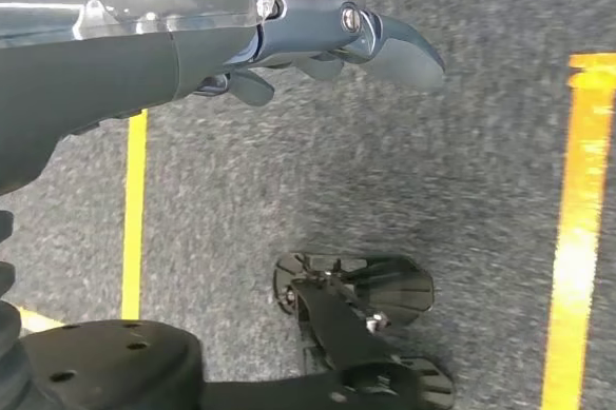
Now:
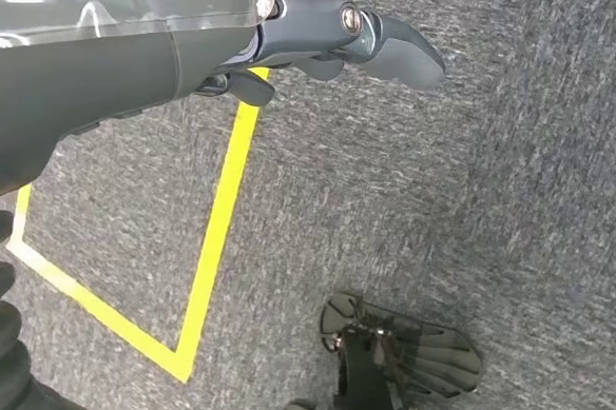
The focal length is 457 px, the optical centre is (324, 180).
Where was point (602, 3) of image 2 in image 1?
out of view
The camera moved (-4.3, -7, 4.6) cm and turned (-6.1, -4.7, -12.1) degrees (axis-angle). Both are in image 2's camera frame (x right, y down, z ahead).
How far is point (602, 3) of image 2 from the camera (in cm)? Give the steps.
Match in image 1: out of view, so can't triangulate
Depth by eye ≈ 19.6 cm
